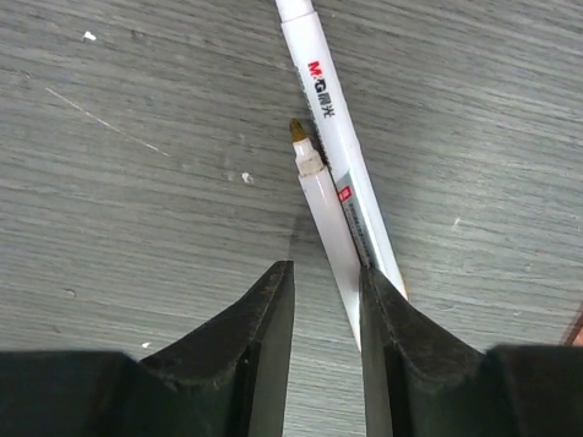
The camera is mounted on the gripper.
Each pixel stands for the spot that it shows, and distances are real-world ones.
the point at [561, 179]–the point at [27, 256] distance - 17.2 centimetres
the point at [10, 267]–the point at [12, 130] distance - 4.6 centimetres
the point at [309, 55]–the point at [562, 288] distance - 11.9 centimetres
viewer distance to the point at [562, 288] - 16.1 centimetres
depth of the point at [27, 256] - 15.9 centimetres
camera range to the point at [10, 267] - 16.1 centimetres
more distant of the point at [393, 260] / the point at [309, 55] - the point at [393, 260]
